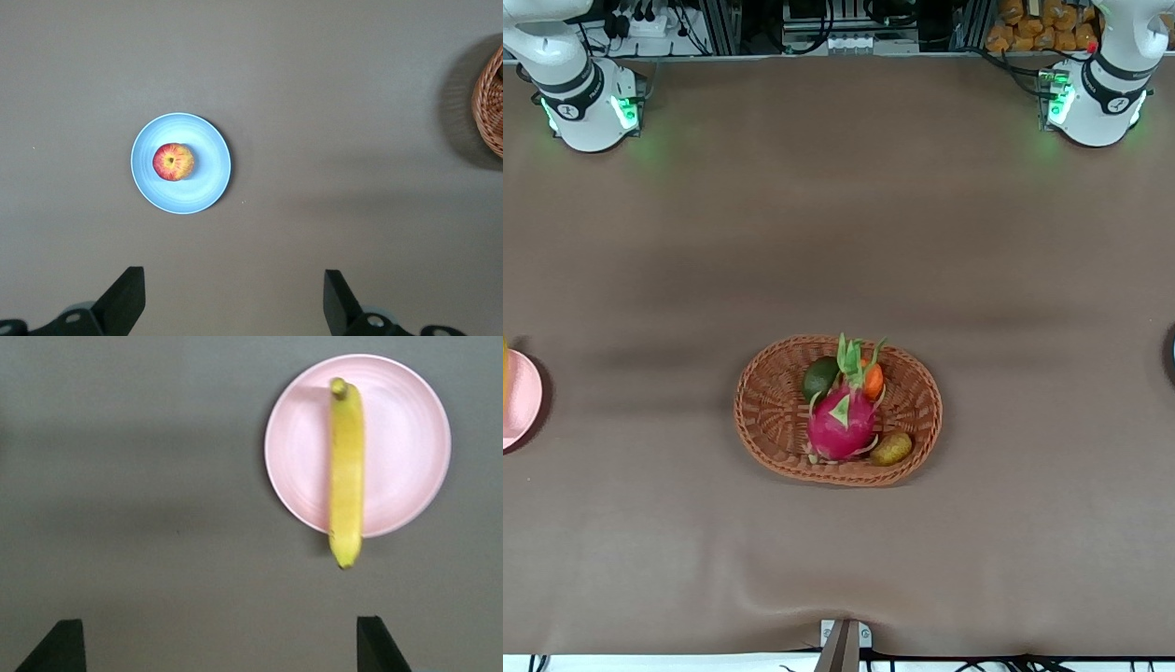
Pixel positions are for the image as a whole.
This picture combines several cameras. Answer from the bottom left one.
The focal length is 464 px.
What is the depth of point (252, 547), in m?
0.533
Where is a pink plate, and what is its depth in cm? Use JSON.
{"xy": [409, 435], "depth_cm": 50.5}
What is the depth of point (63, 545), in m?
0.534
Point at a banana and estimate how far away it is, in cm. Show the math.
Location: (346, 472)
Endpoints: (344, 568), (348, 383)
Size in pixels = √((348 - 344)² + (568 - 383)²) = 185 px
Actual size ≈ 20.1 cm
Depth = focal length × actual size / size in pixels = 464 × 20.1 / 185 = 50.4 cm
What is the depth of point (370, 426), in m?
0.505
